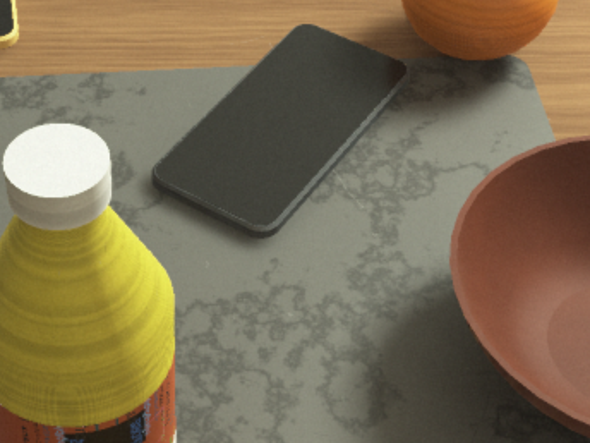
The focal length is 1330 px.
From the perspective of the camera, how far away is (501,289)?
0.604 m

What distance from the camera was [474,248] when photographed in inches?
23.35

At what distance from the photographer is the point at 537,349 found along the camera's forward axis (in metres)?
0.596

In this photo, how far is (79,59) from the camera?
726 millimetres

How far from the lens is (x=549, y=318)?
0.610 m

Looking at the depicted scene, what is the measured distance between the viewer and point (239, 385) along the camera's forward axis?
0.578m

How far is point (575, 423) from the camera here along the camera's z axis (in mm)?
519
